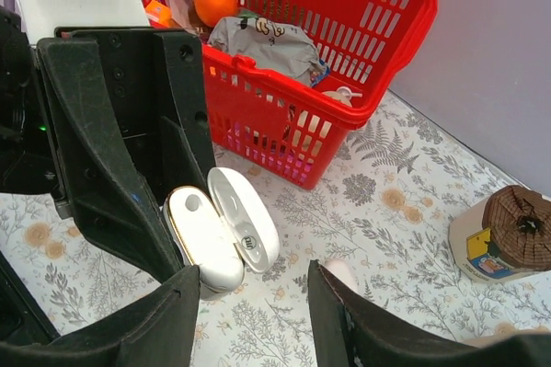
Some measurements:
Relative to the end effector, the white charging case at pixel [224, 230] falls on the left.
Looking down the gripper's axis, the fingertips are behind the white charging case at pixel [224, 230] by 0.026 m.
